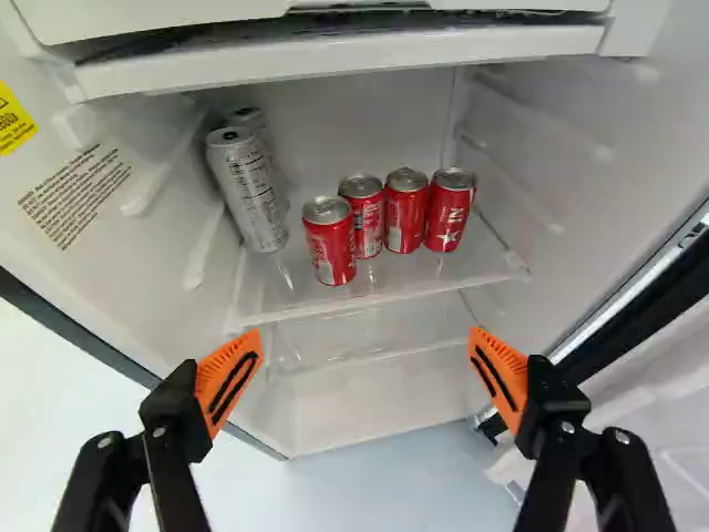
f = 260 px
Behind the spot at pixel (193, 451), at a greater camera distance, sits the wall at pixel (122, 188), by 7.1 cm.
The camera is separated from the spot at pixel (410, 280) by 36.6 cm.
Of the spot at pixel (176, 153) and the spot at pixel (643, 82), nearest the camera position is the spot at pixel (643, 82).
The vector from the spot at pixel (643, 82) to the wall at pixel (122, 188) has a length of 39.4 cm.
